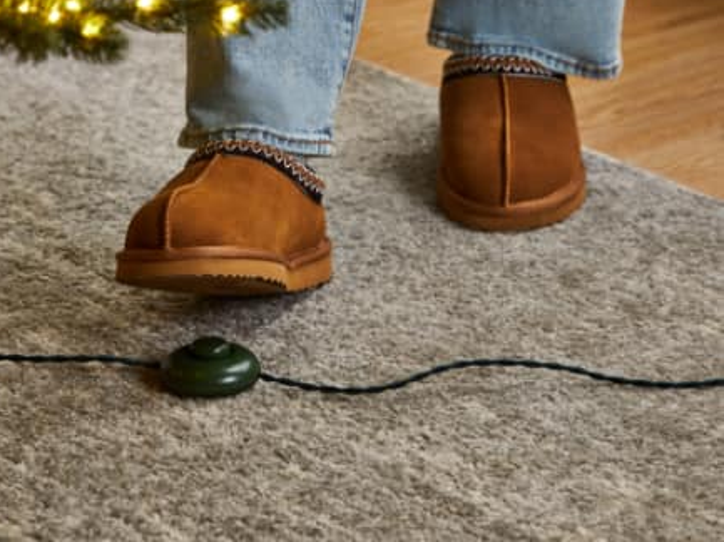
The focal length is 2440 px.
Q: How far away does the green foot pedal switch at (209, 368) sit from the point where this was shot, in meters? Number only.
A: 1.576
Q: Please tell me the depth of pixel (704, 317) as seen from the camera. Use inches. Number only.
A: 66.6
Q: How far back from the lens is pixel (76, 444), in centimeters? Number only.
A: 154.1
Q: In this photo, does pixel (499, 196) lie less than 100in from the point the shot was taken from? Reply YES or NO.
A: YES
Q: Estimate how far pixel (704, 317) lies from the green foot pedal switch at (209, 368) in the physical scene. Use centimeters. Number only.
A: 36.6
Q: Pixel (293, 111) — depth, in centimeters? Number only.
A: 171.9
